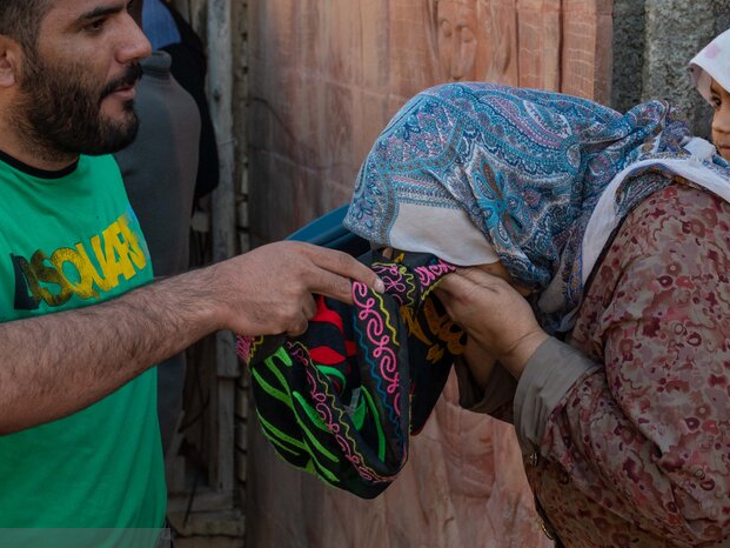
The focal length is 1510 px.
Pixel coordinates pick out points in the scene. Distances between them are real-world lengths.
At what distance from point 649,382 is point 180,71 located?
307 cm

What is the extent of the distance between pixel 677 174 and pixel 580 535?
0.54 m

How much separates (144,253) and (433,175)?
0.77 metres

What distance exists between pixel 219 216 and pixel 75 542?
2.91 m

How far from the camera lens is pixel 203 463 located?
18.5 feet

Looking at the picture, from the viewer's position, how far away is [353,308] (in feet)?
6.87

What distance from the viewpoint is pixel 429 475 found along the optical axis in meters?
3.81

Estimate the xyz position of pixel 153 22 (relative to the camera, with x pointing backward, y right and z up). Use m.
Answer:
(-4.66, -0.65, 0.77)

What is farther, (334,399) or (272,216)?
(272,216)

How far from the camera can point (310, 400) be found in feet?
6.88

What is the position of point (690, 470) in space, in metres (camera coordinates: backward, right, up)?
(-1.83, 0.40, -0.24)

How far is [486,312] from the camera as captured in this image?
6.67 feet

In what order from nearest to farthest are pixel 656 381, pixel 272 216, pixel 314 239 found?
pixel 656 381
pixel 314 239
pixel 272 216

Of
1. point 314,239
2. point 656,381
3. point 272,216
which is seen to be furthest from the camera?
point 272,216

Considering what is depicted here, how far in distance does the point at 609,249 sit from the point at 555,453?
27 centimetres

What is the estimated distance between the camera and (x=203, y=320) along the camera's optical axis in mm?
2051

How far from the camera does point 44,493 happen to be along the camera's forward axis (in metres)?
2.37

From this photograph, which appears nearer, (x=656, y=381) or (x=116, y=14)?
(x=656, y=381)

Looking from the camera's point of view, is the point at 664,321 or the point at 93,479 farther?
the point at 93,479

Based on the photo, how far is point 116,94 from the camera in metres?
2.40

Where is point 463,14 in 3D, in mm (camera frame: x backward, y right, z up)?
(-3443, 224, 588)

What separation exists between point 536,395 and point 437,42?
5.91 feet

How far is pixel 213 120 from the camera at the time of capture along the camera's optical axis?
521 centimetres
